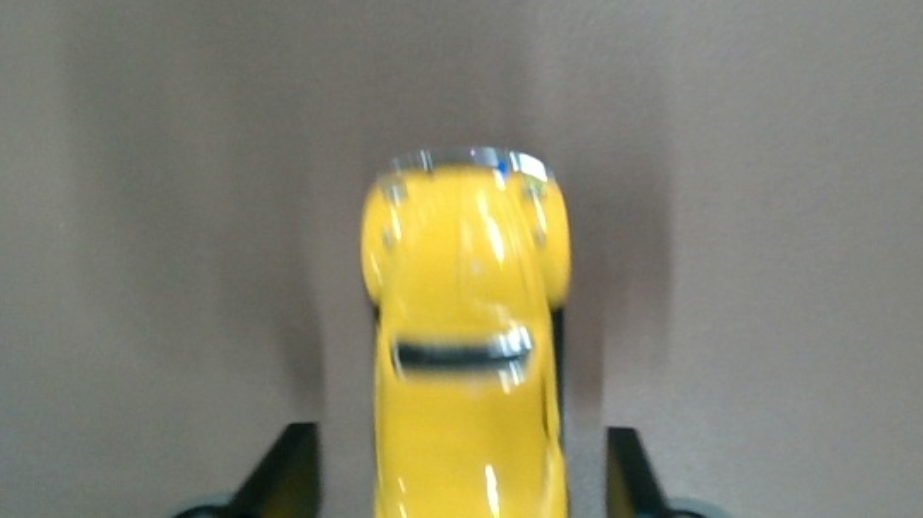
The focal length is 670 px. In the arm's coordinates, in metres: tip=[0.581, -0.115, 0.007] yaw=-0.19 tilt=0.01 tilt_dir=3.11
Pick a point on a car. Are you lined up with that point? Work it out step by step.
Car: pixel (467, 400)
Going straight down, the gripper lands at: (466, 455)
Error right in the image ≈ 0.003 m
Error up in the image ≈ 0.027 m
Image right, in the arm's axes = (cos(yaw), sin(yaw)) = (cos(-0.19), sin(-0.19)) = (0.982, -0.189)
Image up, in the arm's axes = (-sin(yaw), cos(yaw)) = (0.189, 0.982)
Move = error right * image right + error up * image up = 0.003 * (0.982, -0.189) + 0.027 * (0.189, 0.982) = (0.008, 0.026) m
Target = tip + move = (0.581, -0.115) + (0.008, 0.026) = (0.589, -0.089) m
Distance to move = sqrt(0.008^2 + 0.026^2) = 0.027 m
Lined up (within 0.02 m)? 0.027 >= 0.02, so no
